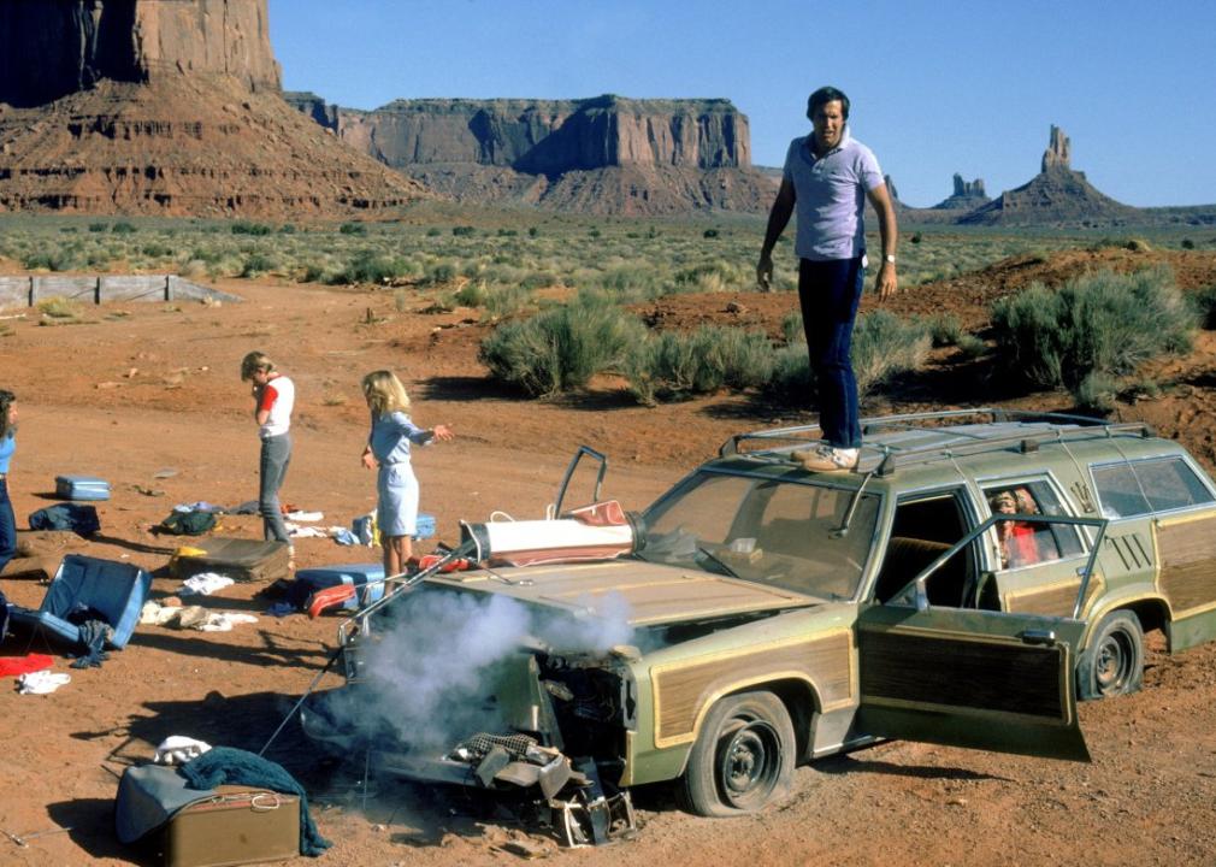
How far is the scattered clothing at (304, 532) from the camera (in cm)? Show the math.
Edge pixels: (289, 531), (327, 533)
Physical span ≈ 33.3 cm
Apparent span = √((327 - 289)² + (533 - 531)²) = 38 px
Focal length ≈ 1460 px
Distance from the camera = focal length × physical span / apparent span = 1460 × 33.3 / 38 = 1279.4 cm
